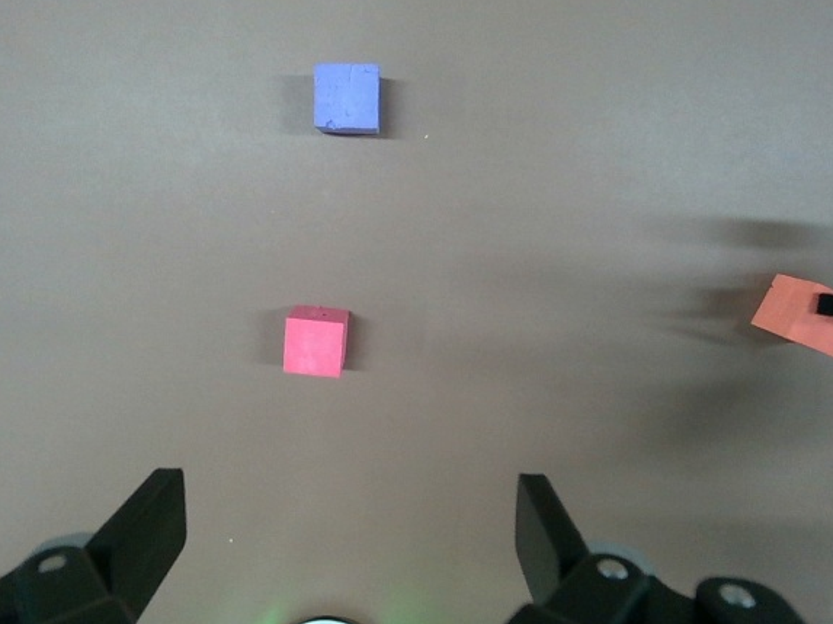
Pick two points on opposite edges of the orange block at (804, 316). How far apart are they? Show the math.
Physical span ≈ 6.1 cm
Endpoints: (795, 341), (818, 284)
Span in the image = sqrt((818 - 795)^2 + (341 - 284)^2) = 61 px
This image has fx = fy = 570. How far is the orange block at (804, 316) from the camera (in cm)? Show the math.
Distance = focal length * physical span / span in the image = 570 * 6.1 / 61 = 57.0 cm
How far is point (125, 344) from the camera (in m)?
0.65
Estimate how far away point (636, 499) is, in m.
0.68
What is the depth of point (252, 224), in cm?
61.8
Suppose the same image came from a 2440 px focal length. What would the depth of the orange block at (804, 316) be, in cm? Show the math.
Distance = focal length * physical span / span in the image = 2440 * 6.1 / 61 = 244.0 cm
